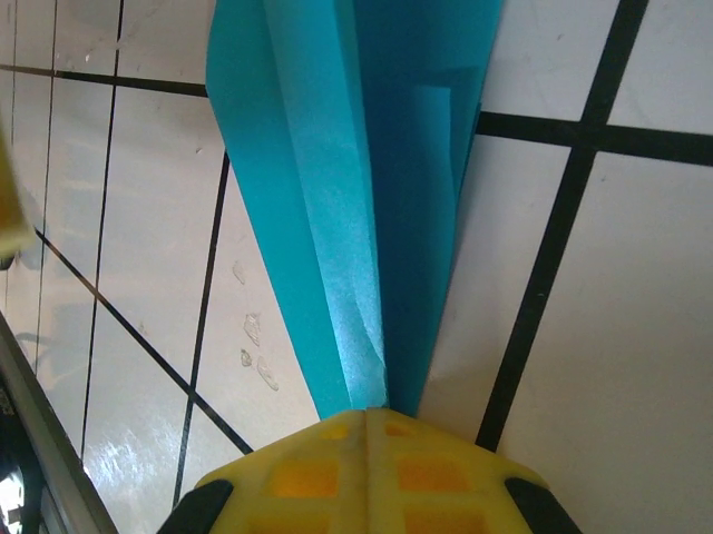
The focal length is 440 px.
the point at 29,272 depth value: 12.0 inches
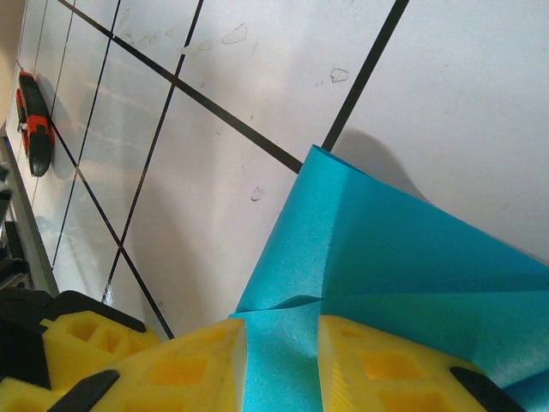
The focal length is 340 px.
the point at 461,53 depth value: 3.1 inches
